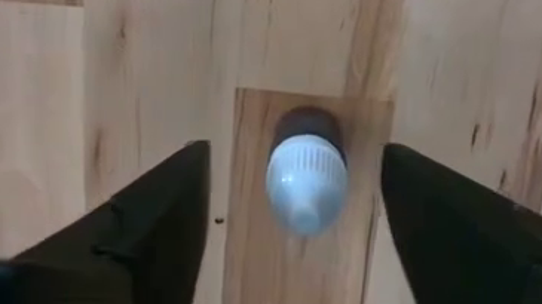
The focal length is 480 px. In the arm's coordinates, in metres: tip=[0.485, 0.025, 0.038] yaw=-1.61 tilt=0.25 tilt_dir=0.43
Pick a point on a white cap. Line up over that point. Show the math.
White cap: at (306, 178)
Spot straight below the gripper: (306, 168)
Gap right in the picture ≈ 0.000 m
Gap up in the picture ≈ 0.001 m
Picture right, in the arm's axes = (cos(yaw), sin(yaw)) = (cos(-1.61), sin(-1.61)) = (-0.039, -0.999)
Picture up, in the arm's axes = (-sin(yaw), cos(yaw)) = (0.999, -0.039)
Move = gap right × picture right + gap up × picture up = 0.000 × (-0.039, -0.999) + 0.001 × (0.999, -0.039) = (0.001, 0.000) m
New position = tip + move = (0.485, 0.025) + (0.001, 0.000) = (0.486, 0.025) m
Length of the move = √(0.001² + 0.000²) = 0.001 m
Lined up to begin with (within 0.02 m)? 0.001 < 0.02, so yes
